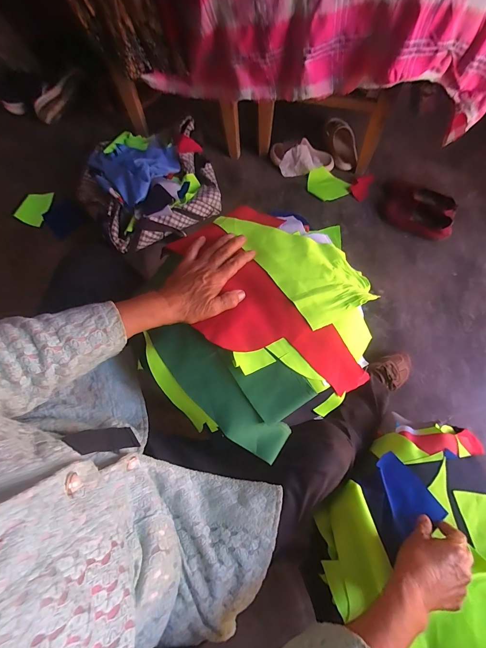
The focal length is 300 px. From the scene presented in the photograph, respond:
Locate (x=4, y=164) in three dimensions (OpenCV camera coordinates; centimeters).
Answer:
(-89.0, -59.3, 115.3)

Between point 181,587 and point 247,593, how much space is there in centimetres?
9.3

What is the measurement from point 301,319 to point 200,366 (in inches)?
6.14

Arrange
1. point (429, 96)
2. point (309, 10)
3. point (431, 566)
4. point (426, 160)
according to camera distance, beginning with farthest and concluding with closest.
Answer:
point (426, 160) → point (429, 96) → point (309, 10) → point (431, 566)

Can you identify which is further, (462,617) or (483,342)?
(483,342)

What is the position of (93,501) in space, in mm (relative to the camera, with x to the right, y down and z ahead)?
(-133, 159, 265)

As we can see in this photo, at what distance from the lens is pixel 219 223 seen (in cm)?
48.9

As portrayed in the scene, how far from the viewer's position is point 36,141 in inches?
48.98

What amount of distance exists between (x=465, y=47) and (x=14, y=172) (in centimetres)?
142.7

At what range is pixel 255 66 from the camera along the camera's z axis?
0.71 m

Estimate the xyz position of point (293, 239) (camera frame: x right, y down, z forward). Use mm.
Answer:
(80, -129, 460)

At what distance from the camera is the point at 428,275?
913 mm

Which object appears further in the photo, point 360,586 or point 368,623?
point 360,586

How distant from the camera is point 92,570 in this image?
0.23 metres

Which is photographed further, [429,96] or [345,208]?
[345,208]

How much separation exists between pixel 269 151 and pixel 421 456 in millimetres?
1038

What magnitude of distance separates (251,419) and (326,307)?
19.0 centimetres

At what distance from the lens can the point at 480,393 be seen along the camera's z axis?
81.4 centimetres

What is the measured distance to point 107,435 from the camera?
375mm

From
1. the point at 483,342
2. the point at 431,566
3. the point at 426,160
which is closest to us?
the point at 431,566

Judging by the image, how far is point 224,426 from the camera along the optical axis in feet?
1.35

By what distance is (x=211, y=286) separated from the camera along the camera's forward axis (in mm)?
416

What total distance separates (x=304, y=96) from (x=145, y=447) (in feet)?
2.71
